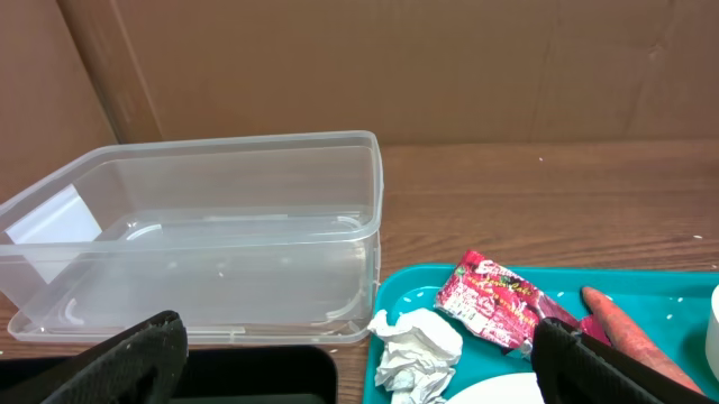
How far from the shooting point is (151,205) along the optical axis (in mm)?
439

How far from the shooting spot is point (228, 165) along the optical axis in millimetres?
407

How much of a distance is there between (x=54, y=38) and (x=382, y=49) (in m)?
0.541

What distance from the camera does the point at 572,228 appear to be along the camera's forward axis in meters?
0.396

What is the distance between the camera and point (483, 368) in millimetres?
260

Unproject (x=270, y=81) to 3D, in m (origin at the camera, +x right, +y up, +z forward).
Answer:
(-0.148, 0.200, 0.597)

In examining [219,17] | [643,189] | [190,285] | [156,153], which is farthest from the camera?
[219,17]

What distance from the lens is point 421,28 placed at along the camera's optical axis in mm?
527

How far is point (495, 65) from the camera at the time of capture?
54.1 cm

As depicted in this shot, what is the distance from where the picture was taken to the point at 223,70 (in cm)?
59.9

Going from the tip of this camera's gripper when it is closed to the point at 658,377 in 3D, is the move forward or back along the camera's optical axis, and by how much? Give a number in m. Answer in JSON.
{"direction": "back", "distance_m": 0.032}

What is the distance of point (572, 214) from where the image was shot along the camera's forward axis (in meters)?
0.418

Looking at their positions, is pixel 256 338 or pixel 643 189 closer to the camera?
pixel 256 338

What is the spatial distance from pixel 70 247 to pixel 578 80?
0.639 meters

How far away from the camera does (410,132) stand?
24.08 inches

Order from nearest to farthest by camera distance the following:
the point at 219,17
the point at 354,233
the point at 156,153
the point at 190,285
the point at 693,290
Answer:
1. the point at 354,233
2. the point at 190,285
3. the point at 693,290
4. the point at 156,153
5. the point at 219,17

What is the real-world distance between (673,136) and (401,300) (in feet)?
1.822

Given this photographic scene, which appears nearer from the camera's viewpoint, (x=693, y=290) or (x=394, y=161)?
(x=693, y=290)

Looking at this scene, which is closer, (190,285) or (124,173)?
(190,285)

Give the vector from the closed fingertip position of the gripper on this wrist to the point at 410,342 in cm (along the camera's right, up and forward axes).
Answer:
(3.4, -6.0, 14.9)

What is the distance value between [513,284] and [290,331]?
18.6 cm

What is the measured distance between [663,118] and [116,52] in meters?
0.895

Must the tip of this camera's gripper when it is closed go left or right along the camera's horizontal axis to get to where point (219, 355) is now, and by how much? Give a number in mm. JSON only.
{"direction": "left", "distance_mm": 91}

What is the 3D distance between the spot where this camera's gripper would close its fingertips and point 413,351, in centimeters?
16.1

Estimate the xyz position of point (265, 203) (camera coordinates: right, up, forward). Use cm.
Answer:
(-11.3, 0.0, 43.5)

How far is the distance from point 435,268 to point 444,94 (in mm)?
340

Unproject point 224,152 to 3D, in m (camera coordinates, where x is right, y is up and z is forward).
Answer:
(-0.149, 0.056, 0.399)
